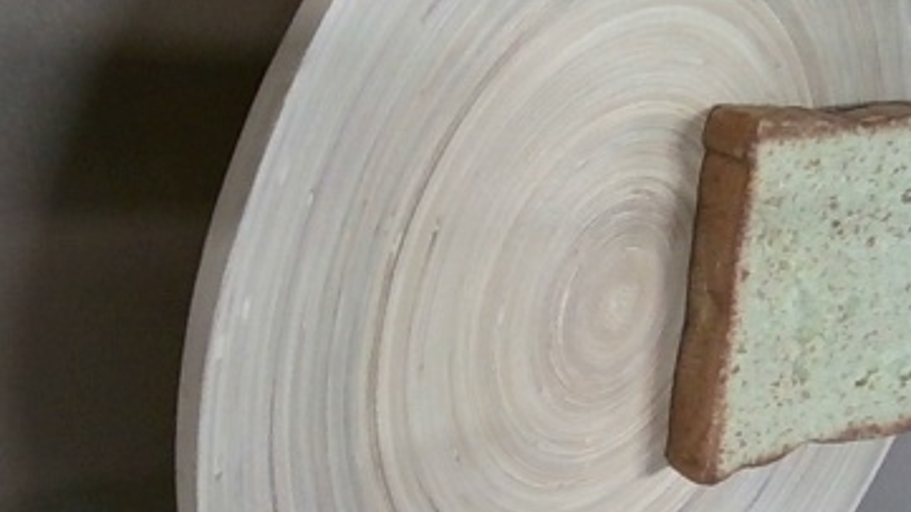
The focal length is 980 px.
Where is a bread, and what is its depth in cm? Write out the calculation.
Location: (876, 240)
Edge pixels: (854, 438), (895, 105)
Apparent size = sqrt((895 - 854)^2 + (438 - 105)^2) = 336 px
Real size: about 11.0 cm
Distance = focal length * real size / apparent size = 980 * 11.0 / 336 = 32.1 cm
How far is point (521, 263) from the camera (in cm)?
25.1
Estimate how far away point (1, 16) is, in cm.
17.0
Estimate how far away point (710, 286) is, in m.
0.292
